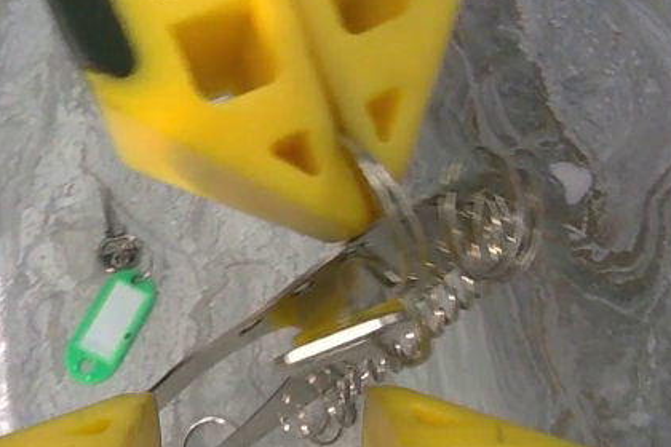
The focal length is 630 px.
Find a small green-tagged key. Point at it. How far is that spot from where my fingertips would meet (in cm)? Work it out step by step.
Where the fingertips would meet: at (263, 420), depth ≈ 9.3 cm
Small green-tagged key: at (103, 339), depth ≈ 24.9 cm
Ahead = object depth - fingertip depth = 24.9 - 9.3 = 15.6 cm
Right of the fingertips ≈ -6.2 cm
Down from the fingertips ≈ 2.7 cm
Straight-line distance = √(ahead² + right² + down²) = √(15.6² + (-6.2)² + 2.7²) = 17.0 cm
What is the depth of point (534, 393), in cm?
24.3
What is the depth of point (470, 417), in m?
0.079
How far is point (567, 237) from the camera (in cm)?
27.4
